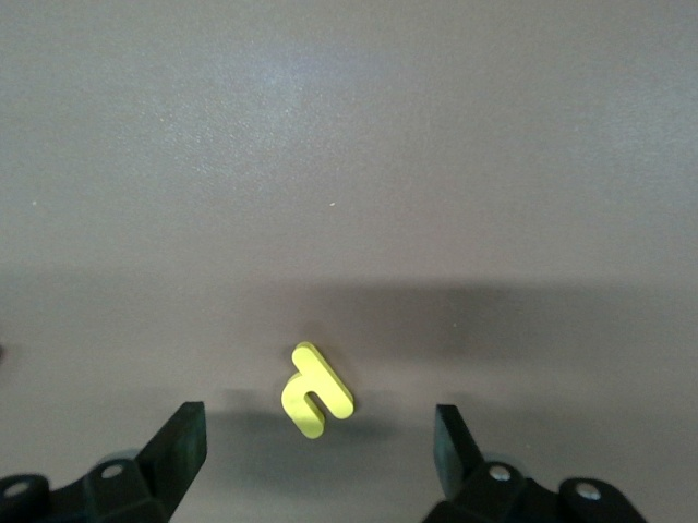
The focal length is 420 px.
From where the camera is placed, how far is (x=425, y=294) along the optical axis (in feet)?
0.546

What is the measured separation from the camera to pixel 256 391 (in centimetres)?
17.3

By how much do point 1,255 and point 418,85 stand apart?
7.05 inches

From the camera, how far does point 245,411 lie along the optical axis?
174mm

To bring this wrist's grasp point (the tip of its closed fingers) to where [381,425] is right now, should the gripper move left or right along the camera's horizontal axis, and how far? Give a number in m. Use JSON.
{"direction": "right", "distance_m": 0.023}

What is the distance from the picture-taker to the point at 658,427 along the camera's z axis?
0.170 metres

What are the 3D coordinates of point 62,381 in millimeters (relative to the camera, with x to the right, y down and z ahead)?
(-121, 50, 175)

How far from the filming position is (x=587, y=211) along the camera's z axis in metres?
0.161

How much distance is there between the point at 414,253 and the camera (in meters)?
0.165

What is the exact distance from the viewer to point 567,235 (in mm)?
163

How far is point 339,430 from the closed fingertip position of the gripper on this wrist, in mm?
15

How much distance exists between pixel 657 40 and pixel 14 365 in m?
0.283

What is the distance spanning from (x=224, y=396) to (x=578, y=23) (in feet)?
0.652

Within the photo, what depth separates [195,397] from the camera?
0.570ft

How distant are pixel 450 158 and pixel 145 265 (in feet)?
0.418

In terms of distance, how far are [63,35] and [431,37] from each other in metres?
0.140

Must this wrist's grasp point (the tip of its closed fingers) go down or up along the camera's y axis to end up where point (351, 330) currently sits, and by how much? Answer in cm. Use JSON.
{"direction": "up", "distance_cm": 3.3}

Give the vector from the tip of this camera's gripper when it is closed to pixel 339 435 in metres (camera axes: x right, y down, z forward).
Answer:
(0.006, 0.011, 0.010)

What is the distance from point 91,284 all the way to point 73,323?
0.059 ft

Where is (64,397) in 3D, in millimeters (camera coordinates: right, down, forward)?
(-120, 56, 175)

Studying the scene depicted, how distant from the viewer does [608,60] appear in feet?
0.509

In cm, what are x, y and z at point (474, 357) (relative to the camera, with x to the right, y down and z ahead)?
(4.9, 3.8, 16.9)
